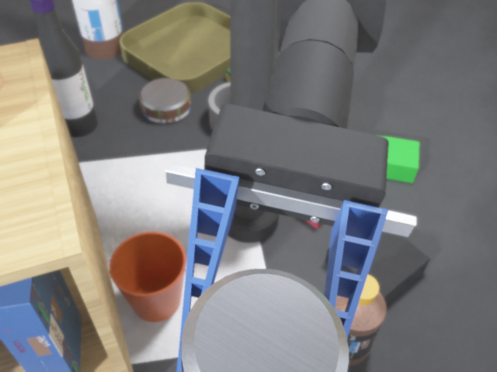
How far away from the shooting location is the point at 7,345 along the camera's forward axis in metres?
0.489

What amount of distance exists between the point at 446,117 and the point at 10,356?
2.448 feet

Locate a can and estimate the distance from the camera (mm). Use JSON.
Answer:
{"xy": [165, 101], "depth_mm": 870}

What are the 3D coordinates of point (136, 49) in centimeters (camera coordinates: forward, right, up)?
(101.8, -21.5, 26.1)

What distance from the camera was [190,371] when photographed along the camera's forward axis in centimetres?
15.9

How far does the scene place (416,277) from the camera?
2.263ft

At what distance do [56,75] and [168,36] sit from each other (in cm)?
33.5

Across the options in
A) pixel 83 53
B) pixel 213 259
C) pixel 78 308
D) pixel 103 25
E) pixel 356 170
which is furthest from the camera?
pixel 83 53

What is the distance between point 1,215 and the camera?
1.284 feet

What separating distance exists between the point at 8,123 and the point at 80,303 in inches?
10.87

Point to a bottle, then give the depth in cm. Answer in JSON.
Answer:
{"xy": [64, 70], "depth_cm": 76.6}

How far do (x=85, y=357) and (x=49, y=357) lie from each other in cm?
8.8

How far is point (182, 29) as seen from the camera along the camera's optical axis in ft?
3.499

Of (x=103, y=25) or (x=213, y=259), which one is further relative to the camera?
(x=103, y=25)

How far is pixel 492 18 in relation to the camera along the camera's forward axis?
1.114m

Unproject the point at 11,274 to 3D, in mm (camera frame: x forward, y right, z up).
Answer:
(361, -161, -60)

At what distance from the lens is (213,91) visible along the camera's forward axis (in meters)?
0.867

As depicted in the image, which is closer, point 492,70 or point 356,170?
point 356,170

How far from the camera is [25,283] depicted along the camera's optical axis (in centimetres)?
45.7
